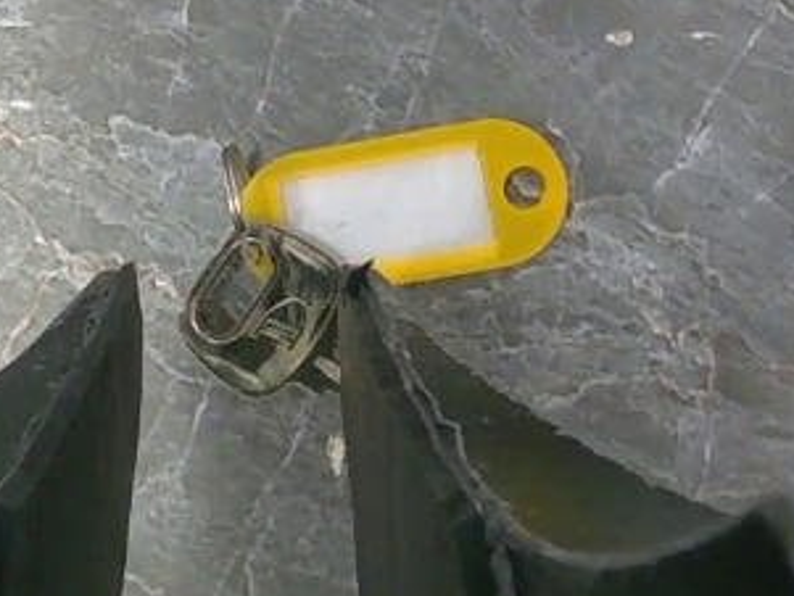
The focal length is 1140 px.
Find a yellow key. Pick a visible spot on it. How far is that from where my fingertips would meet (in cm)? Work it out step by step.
Where the fingertips would meet: pixel (238, 293), depth ≈ 15.0 cm
Yellow key: pixel (431, 201), depth ≈ 16.6 cm
Ahead = object depth - fingertip depth = 16.6 - 15.0 = 1.6 cm
Right of the fingertips ≈ 2.8 cm
Down from the fingertips ≈ -1.1 cm
Total distance = sqrt(ahead^2 + right^2 + down^2) = sqrt(1.6^2 + 2.8^2 + (-1.1)^2) = 3.4 cm
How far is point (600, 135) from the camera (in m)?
0.17
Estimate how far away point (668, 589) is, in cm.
4.1
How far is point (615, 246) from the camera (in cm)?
16.8
